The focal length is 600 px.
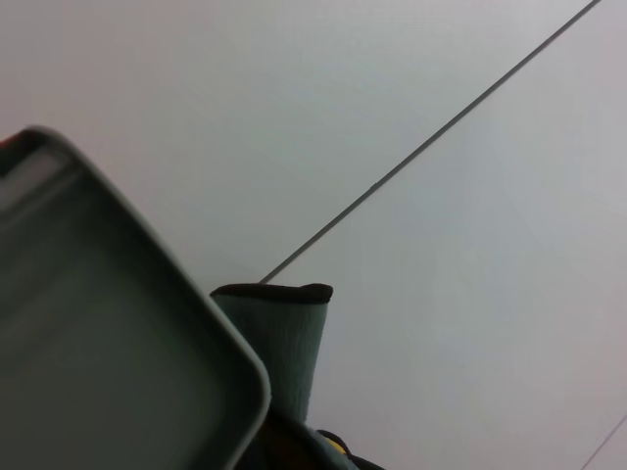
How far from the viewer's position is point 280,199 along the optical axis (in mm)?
412

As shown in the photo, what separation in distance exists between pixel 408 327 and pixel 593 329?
21.7 centimetres

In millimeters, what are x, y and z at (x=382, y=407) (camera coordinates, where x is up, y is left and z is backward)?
(-133, -59, -466)

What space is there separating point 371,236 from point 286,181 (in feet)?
0.269

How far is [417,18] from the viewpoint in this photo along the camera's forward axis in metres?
0.450

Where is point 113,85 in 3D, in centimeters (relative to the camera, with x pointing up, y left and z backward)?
(9.0, 11.5, -35.6)

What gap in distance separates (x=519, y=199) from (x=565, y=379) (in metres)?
0.182

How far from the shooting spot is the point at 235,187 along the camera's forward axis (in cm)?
39.6

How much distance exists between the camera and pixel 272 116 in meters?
0.404

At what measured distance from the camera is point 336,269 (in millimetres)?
437

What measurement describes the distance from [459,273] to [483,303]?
0.037m

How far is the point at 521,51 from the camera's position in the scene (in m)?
0.498

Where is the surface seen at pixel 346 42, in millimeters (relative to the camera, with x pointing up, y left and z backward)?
(138, -28, -424)

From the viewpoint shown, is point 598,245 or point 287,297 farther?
point 598,245

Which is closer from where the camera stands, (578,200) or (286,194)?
(286,194)

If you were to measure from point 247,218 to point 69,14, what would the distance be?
0.160 meters

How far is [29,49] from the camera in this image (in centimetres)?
33.6

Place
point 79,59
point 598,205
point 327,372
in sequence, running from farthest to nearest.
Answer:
point 598,205 → point 327,372 → point 79,59

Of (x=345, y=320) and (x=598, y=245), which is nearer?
(x=345, y=320)

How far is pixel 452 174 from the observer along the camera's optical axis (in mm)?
478

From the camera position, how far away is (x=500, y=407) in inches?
20.67

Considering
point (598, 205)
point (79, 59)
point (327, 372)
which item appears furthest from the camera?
point (598, 205)

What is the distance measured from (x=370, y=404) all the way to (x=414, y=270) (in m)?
0.109
